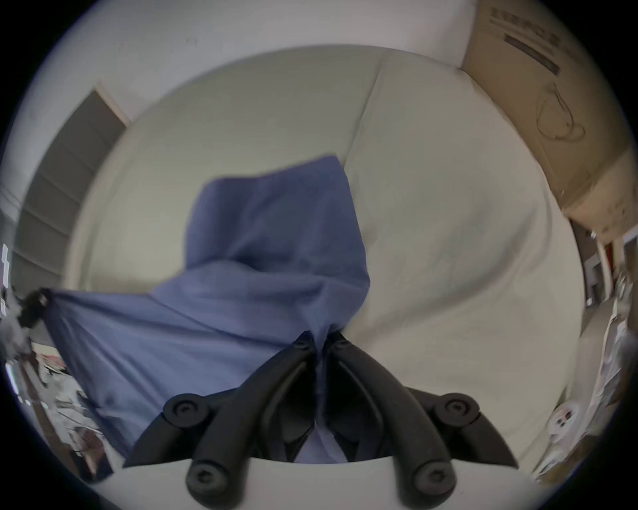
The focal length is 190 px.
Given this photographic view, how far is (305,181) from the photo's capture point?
0.526 ft

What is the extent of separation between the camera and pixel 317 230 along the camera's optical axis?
0.148 metres

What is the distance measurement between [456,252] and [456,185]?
2.76 inches

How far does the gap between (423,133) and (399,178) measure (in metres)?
0.086

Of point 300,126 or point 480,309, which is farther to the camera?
point 300,126

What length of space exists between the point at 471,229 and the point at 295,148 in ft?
0.607

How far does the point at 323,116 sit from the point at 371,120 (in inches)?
2.26

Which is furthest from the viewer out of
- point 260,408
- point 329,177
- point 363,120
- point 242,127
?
point 242,127

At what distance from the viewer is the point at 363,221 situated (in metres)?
0.144

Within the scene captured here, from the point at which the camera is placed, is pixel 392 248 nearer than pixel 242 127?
Yes

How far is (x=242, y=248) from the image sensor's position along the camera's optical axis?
15.3 centimetres

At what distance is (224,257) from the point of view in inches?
6.24

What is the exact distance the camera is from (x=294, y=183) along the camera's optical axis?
0.528 feet

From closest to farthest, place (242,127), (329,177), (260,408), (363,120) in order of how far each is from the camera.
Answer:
(260,408) → (329,177) → (363,120) → (242,127)

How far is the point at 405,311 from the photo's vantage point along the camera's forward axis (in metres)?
0.129

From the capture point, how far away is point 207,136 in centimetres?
21.4

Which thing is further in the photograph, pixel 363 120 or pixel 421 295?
pixel 363 120

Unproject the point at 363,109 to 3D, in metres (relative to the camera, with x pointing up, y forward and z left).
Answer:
(0.181, 0.185, -0.056)

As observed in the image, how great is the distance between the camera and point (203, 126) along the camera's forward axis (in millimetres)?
229

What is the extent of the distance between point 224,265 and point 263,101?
0.257 meters

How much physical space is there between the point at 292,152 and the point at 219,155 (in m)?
0.099

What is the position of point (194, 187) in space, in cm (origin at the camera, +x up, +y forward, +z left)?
(8.0, 18.2, 14.6)

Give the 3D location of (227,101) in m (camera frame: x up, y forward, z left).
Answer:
(0.288, 0.246, 0.170)
